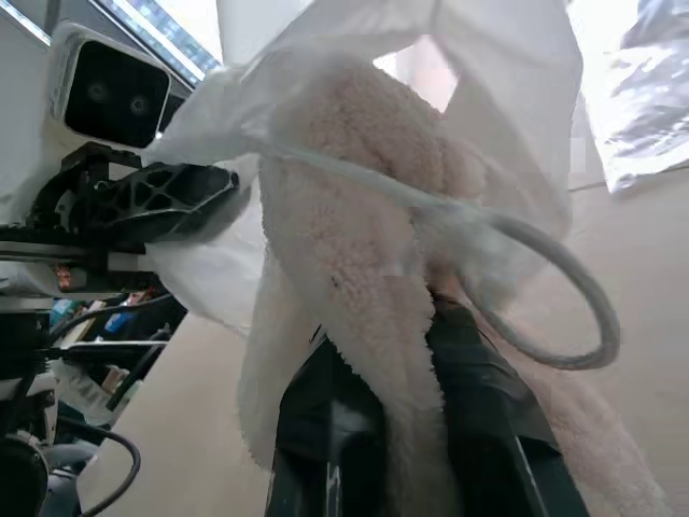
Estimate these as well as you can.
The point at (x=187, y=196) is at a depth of 13.4 cm.
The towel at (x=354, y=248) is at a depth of 6.5 cm.
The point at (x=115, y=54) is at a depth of 17.1 cm.
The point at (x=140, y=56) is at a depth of 17.7 cm.
